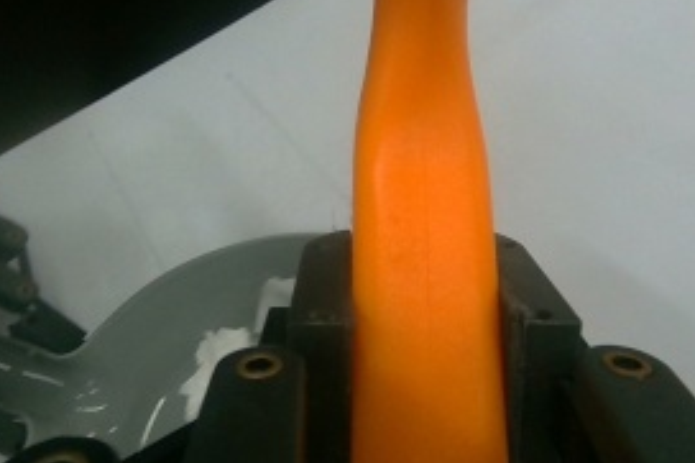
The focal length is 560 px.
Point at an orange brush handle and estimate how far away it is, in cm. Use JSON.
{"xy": [430, 423], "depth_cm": 7.9}
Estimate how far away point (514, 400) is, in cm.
8.0
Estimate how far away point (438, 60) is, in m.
0.096
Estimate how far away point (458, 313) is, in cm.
8.4
